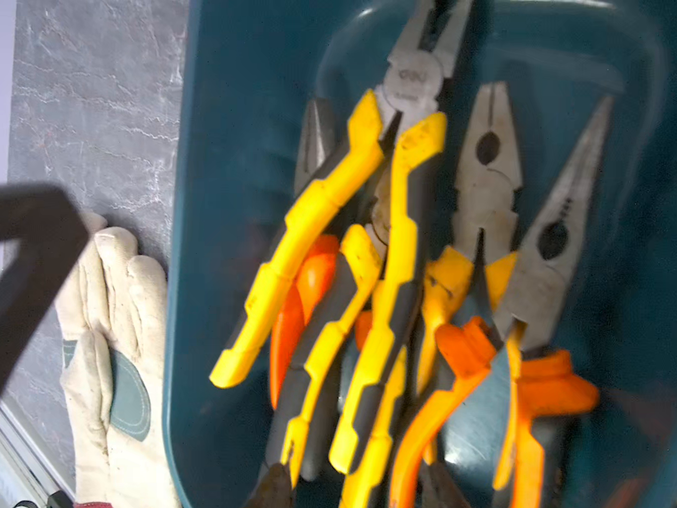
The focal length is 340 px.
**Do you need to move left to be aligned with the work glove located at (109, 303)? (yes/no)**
Yes

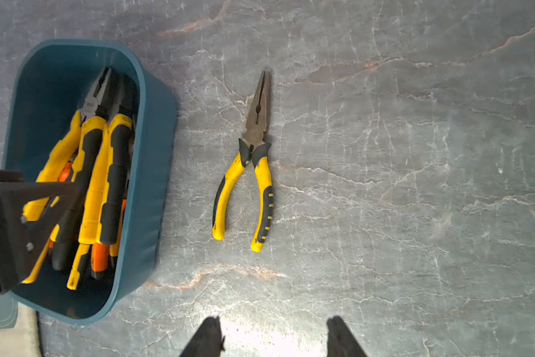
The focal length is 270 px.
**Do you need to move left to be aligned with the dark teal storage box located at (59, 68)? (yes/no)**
Yes

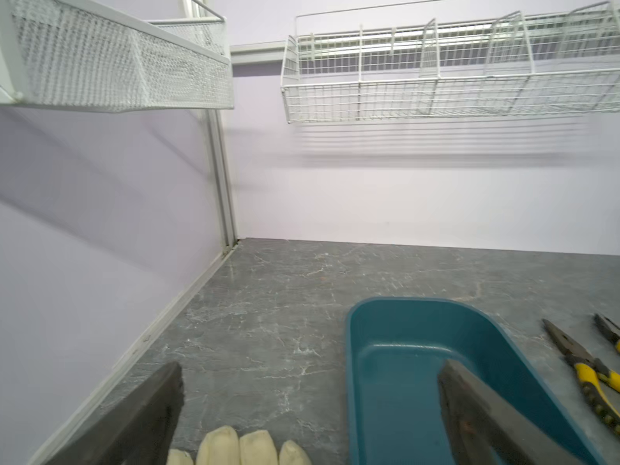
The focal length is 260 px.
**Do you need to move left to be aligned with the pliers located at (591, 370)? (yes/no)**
No

